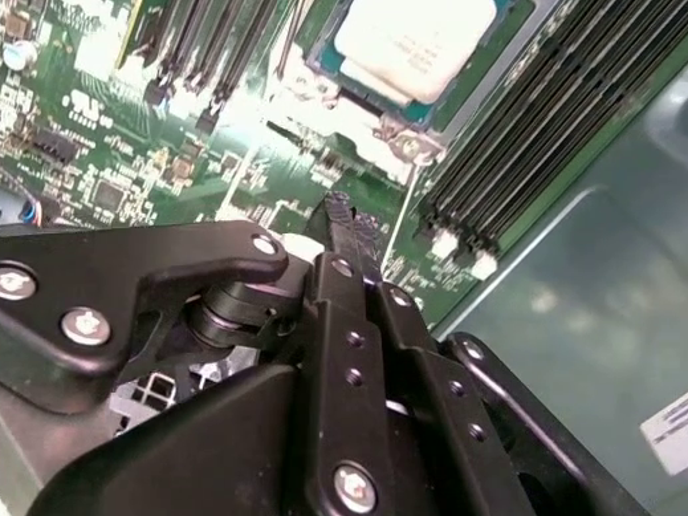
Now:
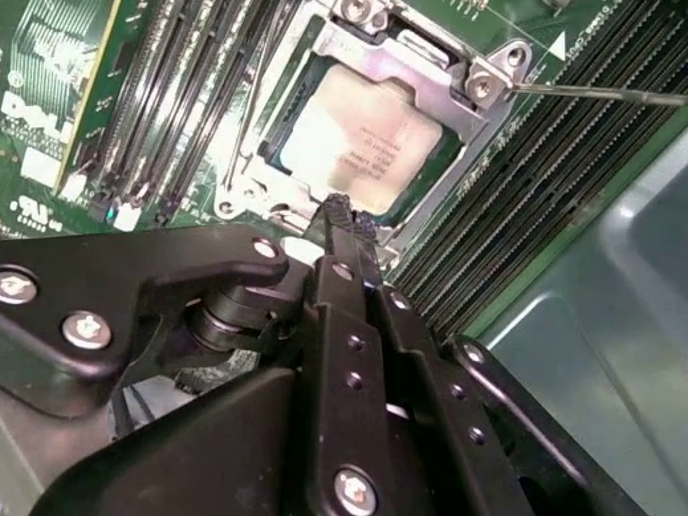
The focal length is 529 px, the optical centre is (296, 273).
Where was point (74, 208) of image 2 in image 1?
[126, 103]
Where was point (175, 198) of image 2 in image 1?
[227, 88]
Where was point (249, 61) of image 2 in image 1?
out of view
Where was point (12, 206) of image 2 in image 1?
[64, 101]
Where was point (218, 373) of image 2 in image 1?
hidden
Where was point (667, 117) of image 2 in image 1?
out of view
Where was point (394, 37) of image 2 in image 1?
out of view
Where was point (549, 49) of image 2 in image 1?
out of view
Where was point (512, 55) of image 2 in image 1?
out of view
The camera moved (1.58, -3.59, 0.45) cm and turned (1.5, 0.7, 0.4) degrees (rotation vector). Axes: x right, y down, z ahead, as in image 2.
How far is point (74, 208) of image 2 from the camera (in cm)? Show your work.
In image 1: (126, 103)
Lens distortion: small
With the camera's turn undone = (126, 103) rotated by (-1.5, -0.7, -0.4) degrees = (119, 119)
Parallax in y = 119 - 208 = -89 px
Pixels from centre = 119 - 273 = -154 px
Depth = (focal length * move down - pixels from centre * move ahead) / parallax = (529 * (-3.59) - (-154) * 0.45) / (-89) = (-1899.11 - (-69.3)) / (-89) = -1829.81 / (-89) = 20.6 cm
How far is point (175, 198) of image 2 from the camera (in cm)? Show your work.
In image 1: (227, 88)
Lens distortion: small
With the camera's turn undone = (227, 88) rotated by (-1.5, -0.7, -0.4) degrees = (220, 104)
Parallax in y = 104 - 198 = -94 px
Pixels from centre = 104 - 273 = -169 px
Depth = (focal length * move down - pixels from centre * move ahead) / parallax = (529 * (-3.59) - (-169) * 0.45) / (-94) = (-1899.11 - (-76.05)) / (-94) = -1823.06 / (-94) = 19.4 cm
